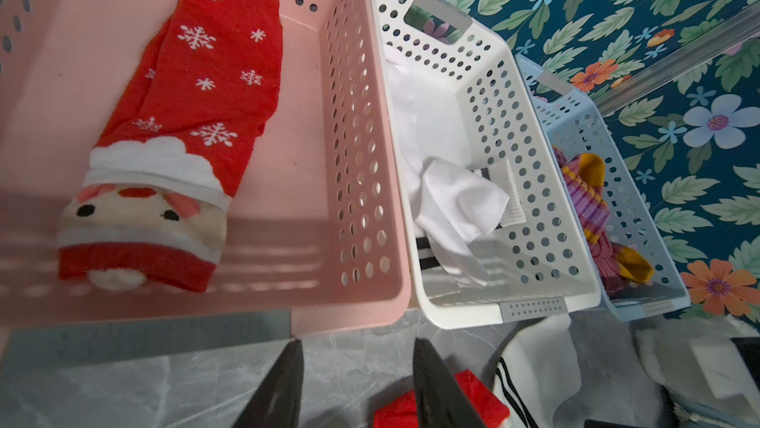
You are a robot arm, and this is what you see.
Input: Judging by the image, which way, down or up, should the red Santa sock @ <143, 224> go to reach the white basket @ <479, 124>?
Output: Up
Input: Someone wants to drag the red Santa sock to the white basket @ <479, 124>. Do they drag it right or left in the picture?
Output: Right
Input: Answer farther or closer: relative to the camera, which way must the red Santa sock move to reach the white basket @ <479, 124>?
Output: Farther
